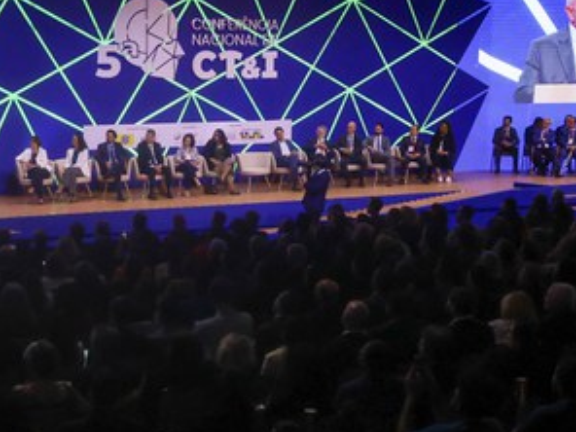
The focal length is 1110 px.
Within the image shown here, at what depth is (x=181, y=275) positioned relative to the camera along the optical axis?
7.55 meters

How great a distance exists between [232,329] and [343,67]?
12.6 meters

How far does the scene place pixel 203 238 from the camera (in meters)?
8.37

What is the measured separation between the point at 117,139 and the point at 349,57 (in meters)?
4.61

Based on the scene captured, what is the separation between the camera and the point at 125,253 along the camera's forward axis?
25.0 feet

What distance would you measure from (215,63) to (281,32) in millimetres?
1251

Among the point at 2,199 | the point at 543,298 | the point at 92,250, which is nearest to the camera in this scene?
the point at 543,298

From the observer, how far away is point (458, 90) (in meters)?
19.4

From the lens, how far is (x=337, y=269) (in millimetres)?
7337

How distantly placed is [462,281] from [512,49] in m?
12.7

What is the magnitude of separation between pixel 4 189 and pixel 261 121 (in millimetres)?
4333

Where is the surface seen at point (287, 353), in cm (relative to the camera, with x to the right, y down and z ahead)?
(-1, 64, 520)

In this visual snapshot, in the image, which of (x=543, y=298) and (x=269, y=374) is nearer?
(x=269, y=374)

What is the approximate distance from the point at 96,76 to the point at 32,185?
7.75 feet

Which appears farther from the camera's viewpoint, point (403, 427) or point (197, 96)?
point (197, 96)

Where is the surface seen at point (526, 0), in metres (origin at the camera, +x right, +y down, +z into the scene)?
(3.84, -3.52, 19.50)

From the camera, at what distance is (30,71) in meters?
15.8

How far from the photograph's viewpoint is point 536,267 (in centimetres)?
683

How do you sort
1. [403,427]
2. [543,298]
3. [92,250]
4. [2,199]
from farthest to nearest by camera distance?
[2,199] > [92,250] > [543,298] > [403,427]

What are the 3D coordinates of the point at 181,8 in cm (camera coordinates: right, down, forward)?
(-160, -311, 1688)

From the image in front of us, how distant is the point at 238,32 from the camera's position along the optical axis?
17.4 m

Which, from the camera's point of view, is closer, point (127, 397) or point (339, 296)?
point (127, 397)

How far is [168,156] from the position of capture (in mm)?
16111
